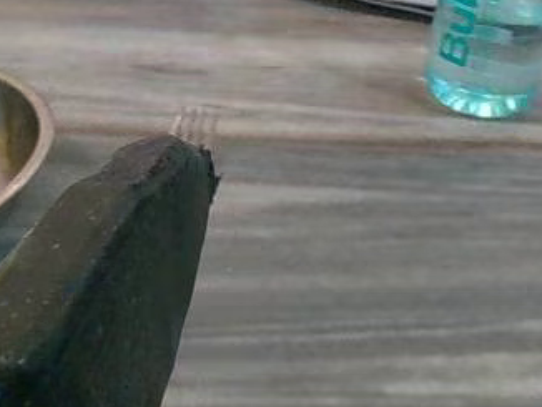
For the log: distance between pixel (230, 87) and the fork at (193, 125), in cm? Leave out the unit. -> 4.8
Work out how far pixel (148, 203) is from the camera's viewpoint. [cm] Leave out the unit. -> 8.1
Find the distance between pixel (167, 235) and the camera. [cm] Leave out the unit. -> 8.7
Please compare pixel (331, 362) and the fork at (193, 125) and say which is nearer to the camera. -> pixel (331, 362)
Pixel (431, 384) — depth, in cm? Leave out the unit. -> 22.3
